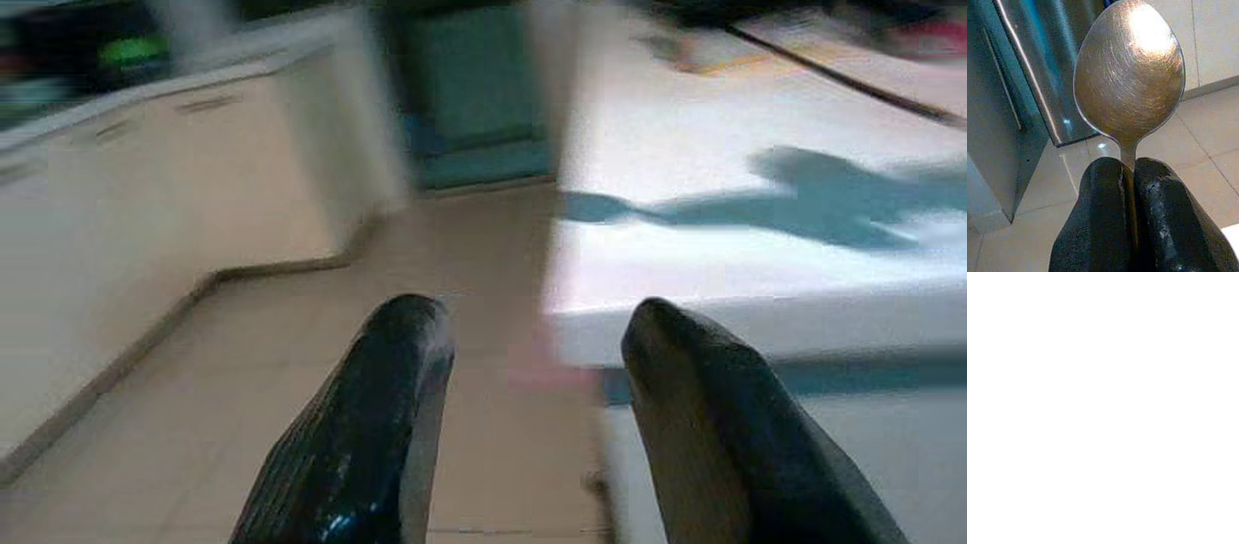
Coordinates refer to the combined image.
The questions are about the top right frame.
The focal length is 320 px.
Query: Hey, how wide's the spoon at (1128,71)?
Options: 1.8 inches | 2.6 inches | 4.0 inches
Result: 1.8 inches
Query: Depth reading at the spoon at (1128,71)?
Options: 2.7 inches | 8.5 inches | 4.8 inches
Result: 4.8 inches
